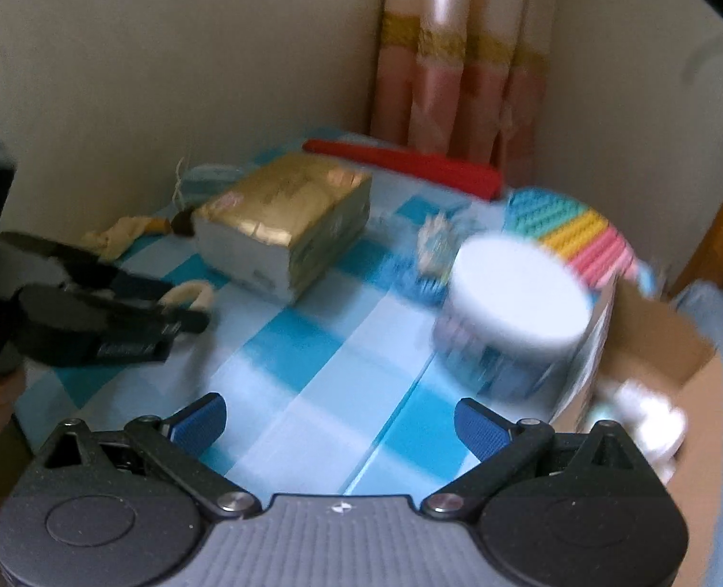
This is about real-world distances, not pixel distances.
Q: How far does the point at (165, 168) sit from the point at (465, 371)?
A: about 36.7 centimeters
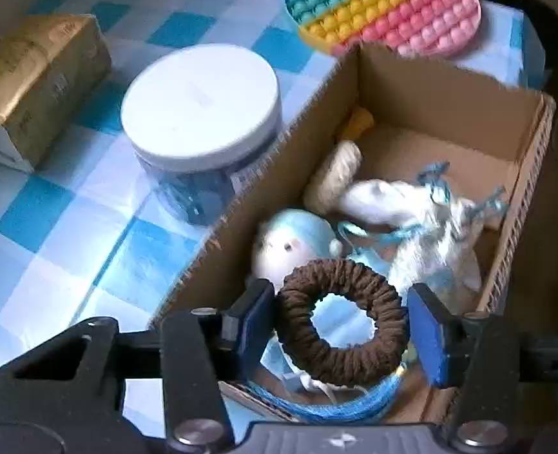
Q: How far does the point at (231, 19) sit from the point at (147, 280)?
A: about 27.6 centimeters
